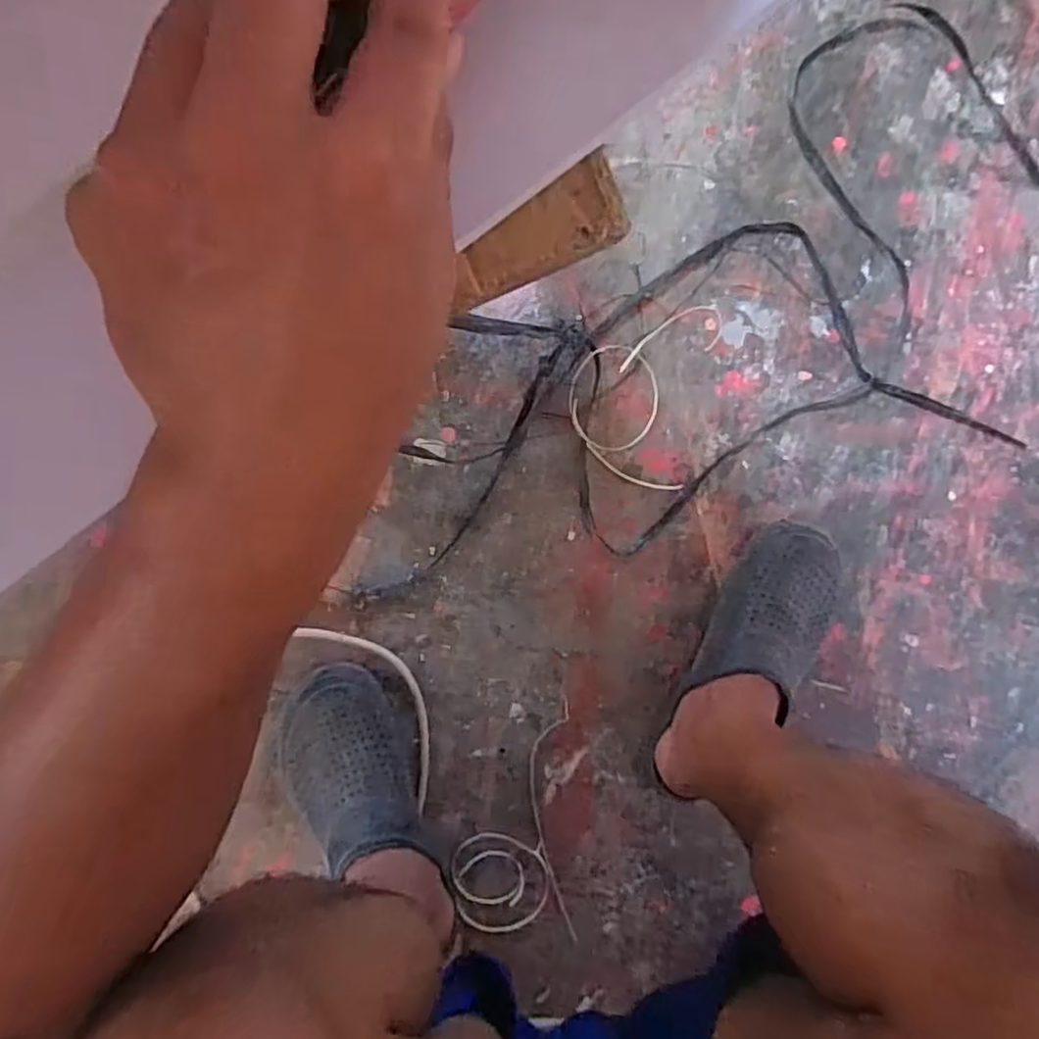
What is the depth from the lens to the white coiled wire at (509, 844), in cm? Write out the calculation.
Opposite edges: (565, 699), (573, 941)
Actual size parallel to the image plane ≈ 22.5 cm
Size in pixels = sqrt((573 - 565)^2 + (941 - 699)^2) = 242 px
Focal length ≈ 710 px
Distance from the camera = focal length * actual size / size in pixels = 710 * 22.5 / 242 = 66.0 cm
